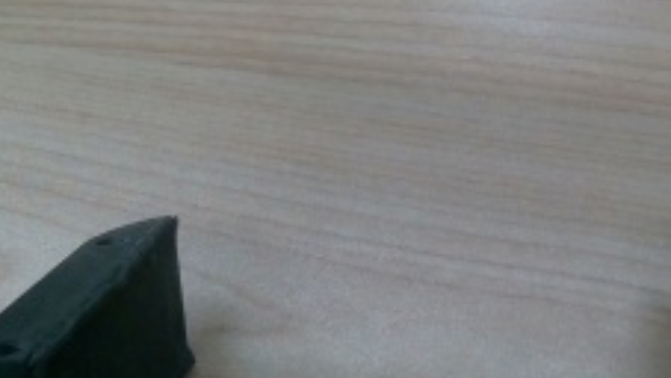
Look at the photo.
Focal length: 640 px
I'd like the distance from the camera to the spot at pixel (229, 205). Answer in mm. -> The spot at pixel (229, 205) sits about 118 millimetres away.
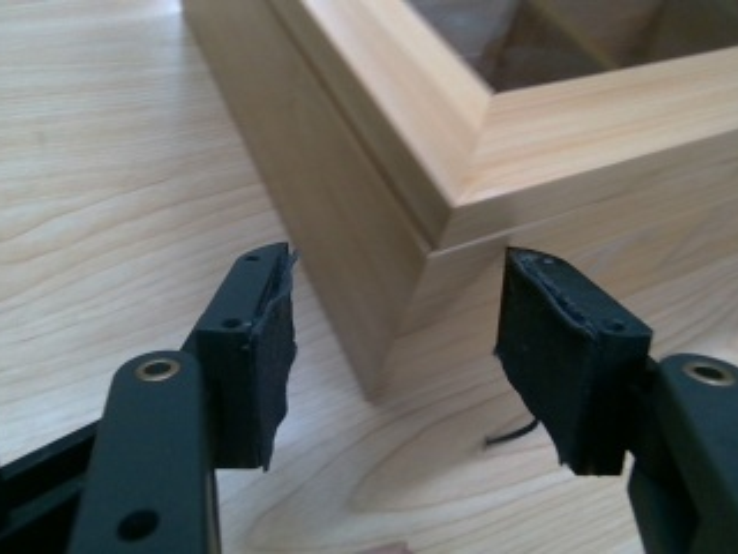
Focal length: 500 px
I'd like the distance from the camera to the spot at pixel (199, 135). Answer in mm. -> The spot at pixel (199, 135) sits about 207 millimetres away.
